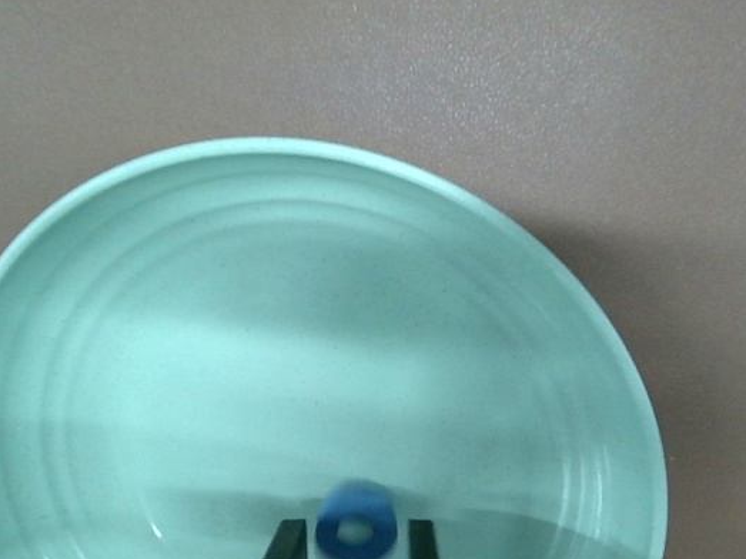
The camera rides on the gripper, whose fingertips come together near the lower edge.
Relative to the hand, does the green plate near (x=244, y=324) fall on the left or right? left
